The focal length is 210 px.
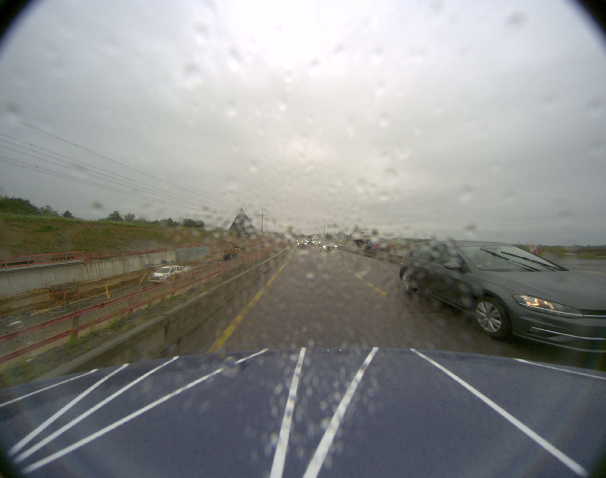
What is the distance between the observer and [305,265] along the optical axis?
13.6 meters

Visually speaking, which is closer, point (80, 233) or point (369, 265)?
point (369, 265)

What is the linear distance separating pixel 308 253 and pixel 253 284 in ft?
54.5

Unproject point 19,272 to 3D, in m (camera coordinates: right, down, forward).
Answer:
(-29.94, 3.27, 22.36)

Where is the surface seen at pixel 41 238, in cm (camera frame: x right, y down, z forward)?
(-3562, -40, 2883)

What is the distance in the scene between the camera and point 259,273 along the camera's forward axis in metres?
9.20

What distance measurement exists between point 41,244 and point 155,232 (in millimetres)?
24314

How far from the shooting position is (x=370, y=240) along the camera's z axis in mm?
36037

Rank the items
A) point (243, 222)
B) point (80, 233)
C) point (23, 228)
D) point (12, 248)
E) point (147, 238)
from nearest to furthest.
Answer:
point (243, 222) → point (12, 248) → point (23, 228) → point (80, 233) → point (147, 238)

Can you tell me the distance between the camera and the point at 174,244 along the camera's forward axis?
53.1 meters

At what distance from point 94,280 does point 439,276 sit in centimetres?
3988

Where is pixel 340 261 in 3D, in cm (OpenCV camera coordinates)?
(270, 146, 1565)

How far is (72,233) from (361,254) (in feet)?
144

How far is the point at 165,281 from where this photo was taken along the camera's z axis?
23.2 metres

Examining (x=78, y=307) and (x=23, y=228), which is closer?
(x=78, y=307)

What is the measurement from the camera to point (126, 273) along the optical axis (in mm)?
34686

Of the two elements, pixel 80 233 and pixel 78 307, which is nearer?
pixel 78 307

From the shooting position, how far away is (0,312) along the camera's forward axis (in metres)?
15.8

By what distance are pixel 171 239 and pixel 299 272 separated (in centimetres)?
5461

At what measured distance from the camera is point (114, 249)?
36.4 meters

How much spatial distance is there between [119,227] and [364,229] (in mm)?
48982

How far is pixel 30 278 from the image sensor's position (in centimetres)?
2306

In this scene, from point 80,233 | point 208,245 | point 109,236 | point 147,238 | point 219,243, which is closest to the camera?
point 80,233
